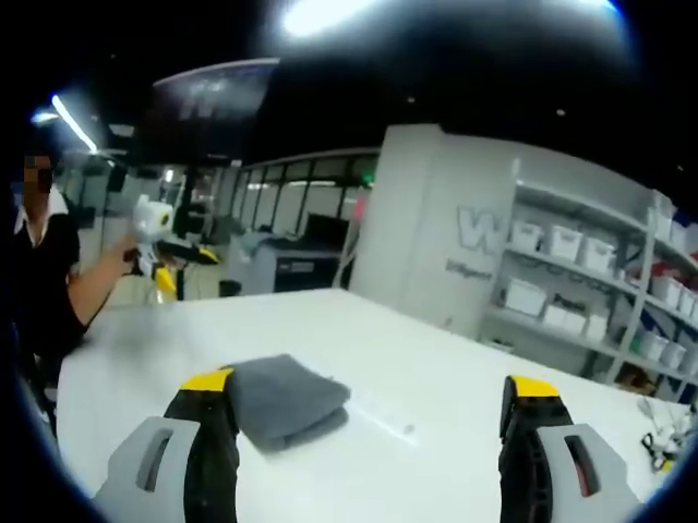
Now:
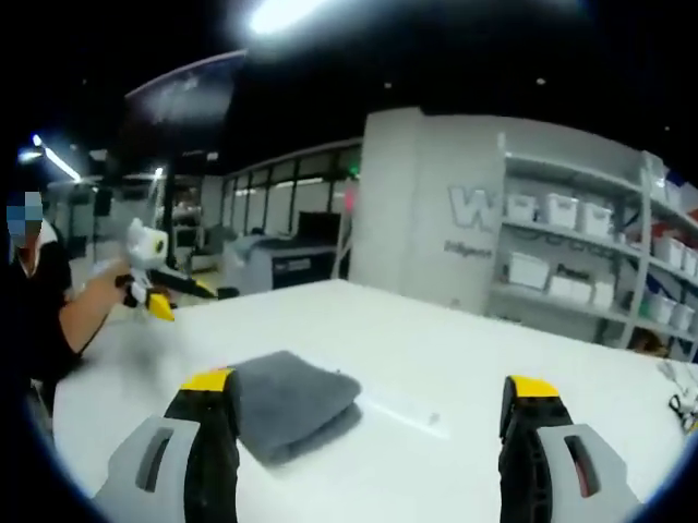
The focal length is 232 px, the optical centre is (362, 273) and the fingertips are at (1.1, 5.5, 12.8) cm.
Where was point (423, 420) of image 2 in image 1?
[400, 429]
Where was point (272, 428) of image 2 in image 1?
[271, 420]
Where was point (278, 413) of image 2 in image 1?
[277, 408]
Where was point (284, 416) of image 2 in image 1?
[282, 411]
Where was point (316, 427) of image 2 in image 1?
[309, 424]
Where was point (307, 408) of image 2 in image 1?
[302, 407]
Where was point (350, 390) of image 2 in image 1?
[340, 395]
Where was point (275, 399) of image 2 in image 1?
[275, 396]
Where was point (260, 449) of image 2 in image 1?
[259, 437]
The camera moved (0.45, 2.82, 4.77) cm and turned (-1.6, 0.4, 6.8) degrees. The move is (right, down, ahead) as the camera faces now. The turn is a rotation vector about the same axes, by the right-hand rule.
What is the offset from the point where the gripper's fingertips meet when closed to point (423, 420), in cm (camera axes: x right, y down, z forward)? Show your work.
Match in image 1: (400, 429)
Lens distortion: too large to triangulate
Estimated depth ≈ 30.3 cm
Right of the camera ≈ 9.7 cm
Down from the camera ≈ 23.2 cm
Offset = (right, down, depth) - fingertips = (9.7, 23.2, 30.3) - (1.1, 5.5, 12.8) = (8.6, 17.7, 17.5) cm
Between the fingers? no
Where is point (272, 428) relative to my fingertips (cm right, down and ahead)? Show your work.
Match in image 1: (271, 420)
Lens distortion: too large to triangulate
Estimated depth ≈ 23.3 cm
Right of the camera ≈ -11.6 cm
Down from the camera ≈ 20.1 cm
Offset = (right, down, depth) - fingertips = (-11.6, 20.1, 23.3) - (1.1, 5.5, 12.8) = (-12.7, 14.6, 10.5) cm
Between the fingers? no
